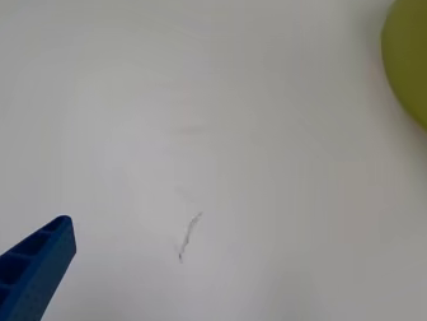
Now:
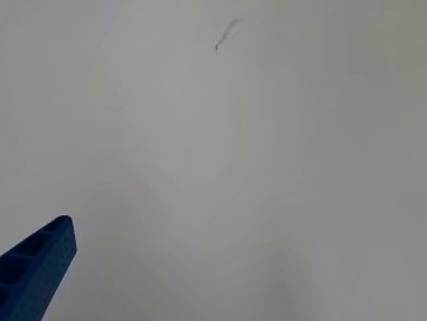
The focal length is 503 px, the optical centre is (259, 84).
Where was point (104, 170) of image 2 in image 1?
out of view
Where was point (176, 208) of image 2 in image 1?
out of view
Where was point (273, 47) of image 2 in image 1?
[235, 246]
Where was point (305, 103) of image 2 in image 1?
[280, 300]
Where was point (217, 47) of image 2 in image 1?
[176, 262]
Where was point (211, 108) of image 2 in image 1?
out of view
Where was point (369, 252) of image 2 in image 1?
out of view
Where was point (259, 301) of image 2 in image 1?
out of view
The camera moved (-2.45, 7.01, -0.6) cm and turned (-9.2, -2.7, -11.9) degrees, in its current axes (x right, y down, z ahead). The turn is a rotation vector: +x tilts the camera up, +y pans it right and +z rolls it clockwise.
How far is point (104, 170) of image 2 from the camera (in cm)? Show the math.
In image 1: out of view, so can't triangulate
Depth by eye ≈ 28.8 cm
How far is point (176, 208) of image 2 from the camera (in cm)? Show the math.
In image 1: out of view, so can't triangulate
Depth by eye ≈ 29.3 cm
